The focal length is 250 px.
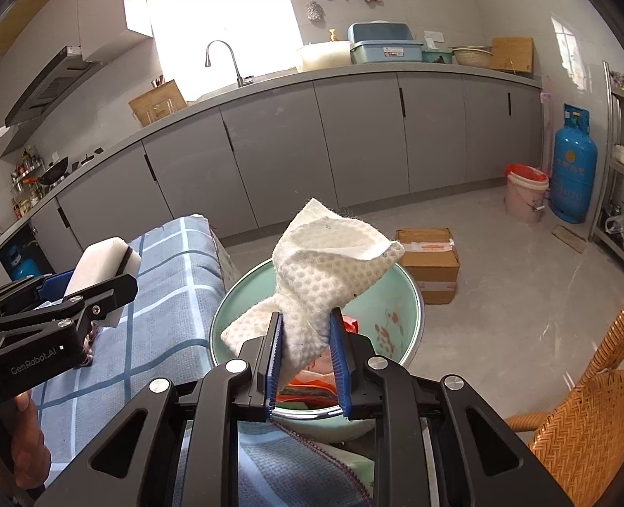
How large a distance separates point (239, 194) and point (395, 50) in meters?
1.166

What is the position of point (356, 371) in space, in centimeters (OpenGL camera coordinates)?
(1.5, -3.8, -7.6)

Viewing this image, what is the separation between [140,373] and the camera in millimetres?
199

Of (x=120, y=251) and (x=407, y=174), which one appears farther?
(x=407, y=174)

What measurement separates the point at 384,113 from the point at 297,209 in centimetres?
64.3

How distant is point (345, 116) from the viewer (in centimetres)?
102.4

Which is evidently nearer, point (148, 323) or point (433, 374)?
point (148, 323)

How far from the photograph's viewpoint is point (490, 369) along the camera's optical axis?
537 millimetres

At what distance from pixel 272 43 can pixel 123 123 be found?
116.0cm

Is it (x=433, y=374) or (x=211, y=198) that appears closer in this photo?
(x=433, y=374)

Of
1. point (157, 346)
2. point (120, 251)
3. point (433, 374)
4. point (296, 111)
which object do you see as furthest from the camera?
point (296, 111)

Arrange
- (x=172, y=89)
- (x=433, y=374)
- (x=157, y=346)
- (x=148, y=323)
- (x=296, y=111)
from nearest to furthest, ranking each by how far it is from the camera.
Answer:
(x=157, y=346) → (x=148, y=323) → (x=433, y=374) → (x=296, y=111) → (x=172, y=89)

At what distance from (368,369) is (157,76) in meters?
1.915

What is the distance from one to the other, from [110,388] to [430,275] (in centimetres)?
80.3

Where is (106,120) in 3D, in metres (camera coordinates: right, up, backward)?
(-1.482, 0.976, -1.205)

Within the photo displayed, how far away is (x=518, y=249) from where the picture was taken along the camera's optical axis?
87.0cm

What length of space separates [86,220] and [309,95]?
1.439 meters

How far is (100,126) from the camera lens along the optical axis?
1216 millimetres

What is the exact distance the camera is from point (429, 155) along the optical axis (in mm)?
1163

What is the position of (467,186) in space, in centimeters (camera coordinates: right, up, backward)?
(93.9, 40.0, -128.9)

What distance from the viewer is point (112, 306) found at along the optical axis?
4.14 inches

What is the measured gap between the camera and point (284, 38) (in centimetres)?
116.6

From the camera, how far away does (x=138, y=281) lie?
344mm
